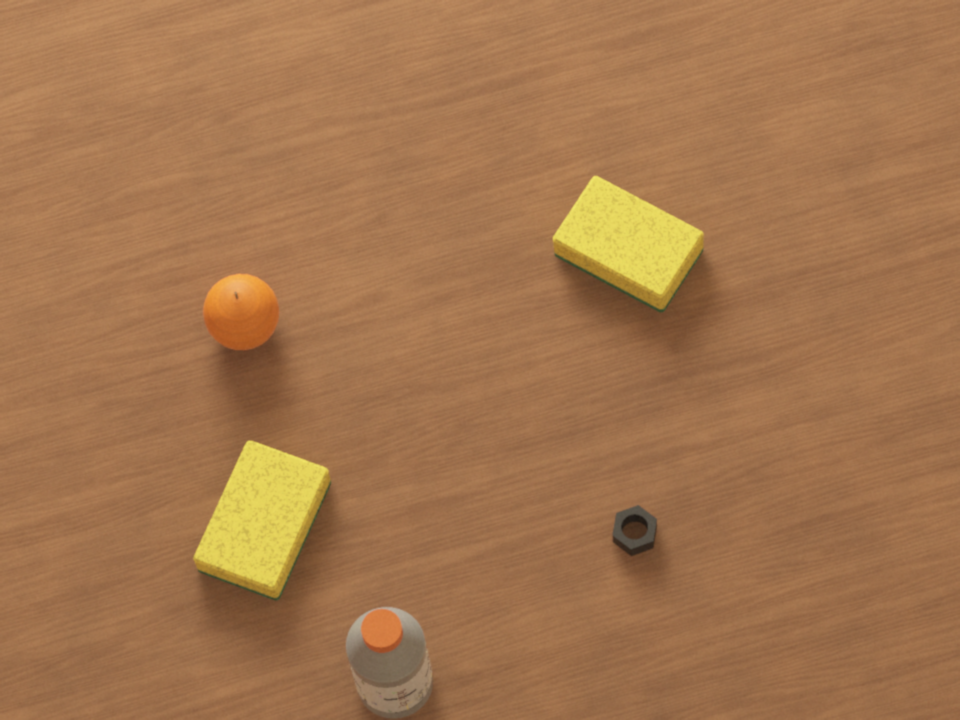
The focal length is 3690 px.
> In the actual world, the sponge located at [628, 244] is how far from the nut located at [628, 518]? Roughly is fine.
Approx. 0.2 m
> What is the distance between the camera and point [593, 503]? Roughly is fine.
Approx. 2.9 m
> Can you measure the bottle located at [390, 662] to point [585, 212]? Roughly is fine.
Approx. 0.4 m
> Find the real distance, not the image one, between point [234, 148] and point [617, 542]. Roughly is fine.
Approx. 0.5 m
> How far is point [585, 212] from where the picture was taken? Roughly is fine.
Approx. 2.9 m
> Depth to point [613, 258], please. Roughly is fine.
Approx. 2.9 m
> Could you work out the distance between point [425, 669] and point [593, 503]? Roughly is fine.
Approx. 0.2 m
